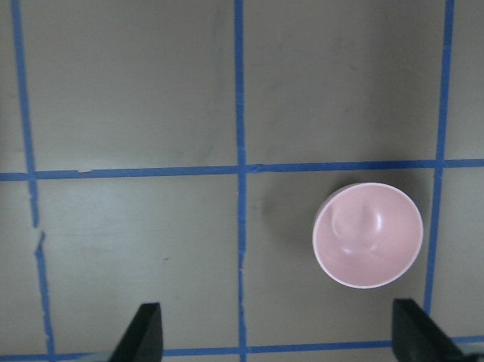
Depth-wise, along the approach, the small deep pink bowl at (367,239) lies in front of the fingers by 29.6 centimeters.
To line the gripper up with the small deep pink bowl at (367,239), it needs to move 13.2 centimeters to the right.
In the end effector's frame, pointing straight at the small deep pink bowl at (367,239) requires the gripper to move down.
